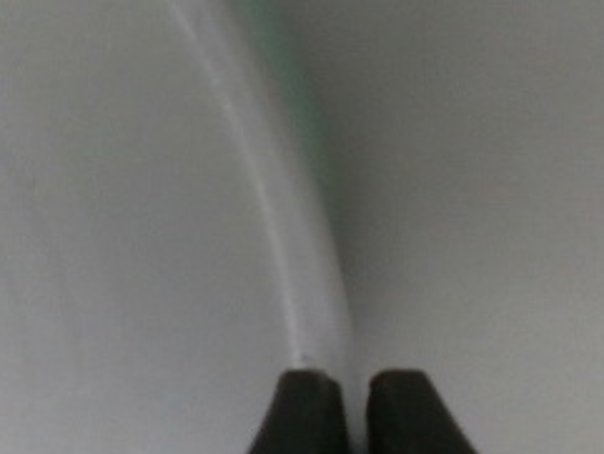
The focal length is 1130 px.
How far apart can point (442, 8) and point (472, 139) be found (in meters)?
0.028

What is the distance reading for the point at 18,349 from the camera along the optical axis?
140 mm

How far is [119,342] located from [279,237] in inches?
3.88

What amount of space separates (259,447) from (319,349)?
132 mm

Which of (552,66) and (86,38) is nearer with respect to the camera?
(86,38)

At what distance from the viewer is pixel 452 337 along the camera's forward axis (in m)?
0.233

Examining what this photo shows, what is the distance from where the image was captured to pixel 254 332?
0.442ft

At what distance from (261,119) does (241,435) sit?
10.9 centimetres

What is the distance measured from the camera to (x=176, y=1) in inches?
9.06

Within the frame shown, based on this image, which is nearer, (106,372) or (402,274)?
(106,372)

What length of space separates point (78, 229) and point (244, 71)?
0.107 m

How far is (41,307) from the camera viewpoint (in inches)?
5.43

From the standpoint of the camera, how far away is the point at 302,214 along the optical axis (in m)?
0.237

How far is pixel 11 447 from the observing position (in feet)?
0.469

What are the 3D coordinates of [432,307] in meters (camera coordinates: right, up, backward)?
(0.027, -0.016, -0.234)

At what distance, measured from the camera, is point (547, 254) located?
22.7 centimetres

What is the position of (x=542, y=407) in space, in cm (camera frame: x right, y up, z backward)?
(4.8, -3.6, -23.1)

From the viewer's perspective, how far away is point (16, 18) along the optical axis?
0.129 metres

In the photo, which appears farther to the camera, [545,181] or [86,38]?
[545,181]

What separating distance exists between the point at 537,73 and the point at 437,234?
0.038 meters

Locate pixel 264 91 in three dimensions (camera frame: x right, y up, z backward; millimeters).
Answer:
(-8, 28, -237)
